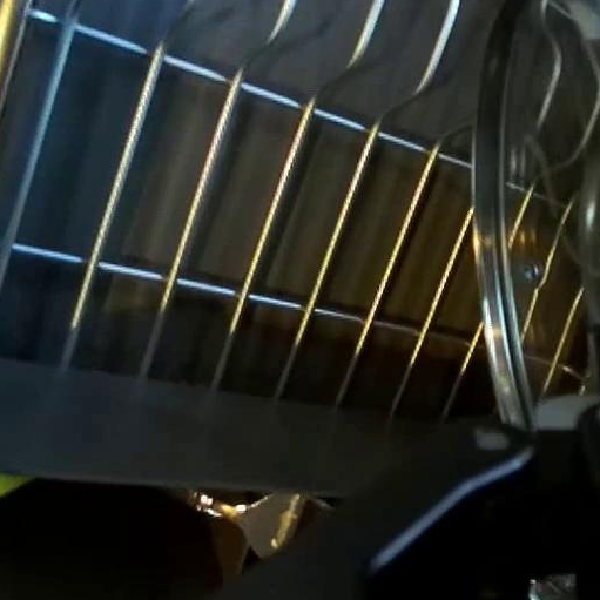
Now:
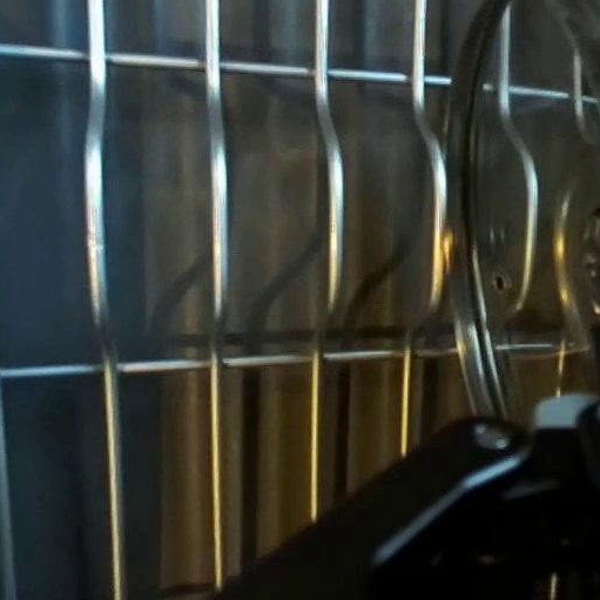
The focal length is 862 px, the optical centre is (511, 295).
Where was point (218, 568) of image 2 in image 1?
[178, 257]
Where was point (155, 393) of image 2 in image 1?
[171, 89]
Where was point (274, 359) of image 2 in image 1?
[277, 98]
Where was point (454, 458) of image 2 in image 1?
on the gripper
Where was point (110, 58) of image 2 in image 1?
out of view
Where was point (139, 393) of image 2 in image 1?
[164, 86]
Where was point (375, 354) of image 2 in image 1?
[349, 124]
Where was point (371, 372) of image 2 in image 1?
[334, 140]
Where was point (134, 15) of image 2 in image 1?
out of view
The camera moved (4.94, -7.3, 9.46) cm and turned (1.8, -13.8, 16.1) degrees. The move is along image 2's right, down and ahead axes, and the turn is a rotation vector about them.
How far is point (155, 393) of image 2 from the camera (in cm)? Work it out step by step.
In image 1: (171, 89)
Lens distortion: small
Corrected for the turn = (171, 89) rotated by (-1.8, 13.8, -16.1) degrees = (357, 197)
Parallax in x = 357 − 155 = 202 px
Pixels from centre = 357 − 511 = -154 px
Depth = (focal length × move right − pixels from centre × move ahead) ÷ parallax = (862 × 4.94 − (-154) × 9.46) ÷ 202 = (4258.28 − (-1456.84)) ÷ 202 = 5715.12 ÷ 202 = 28.3 cm
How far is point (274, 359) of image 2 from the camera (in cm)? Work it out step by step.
In image 1: (277, 98)
Lens distortion: small
Corrected for the turn = (277, 98) rotated by (-1.8, 13.8, -16.1) degrees = (449, 174)
Parallax in y = 174 − 359 = -185 px
Pixels from centre = 174 − 295 = -121 px
Depth = (focal length × move down − pixels from centre × move ahead) ÷ parallax = (862 × (-7.3) − (-121) × 9.46) ÷ (-185) = (-6292.6 − (-1144.66)) ÷ (-185) = -5147.94 ÷ (-185) = 27.8 cm
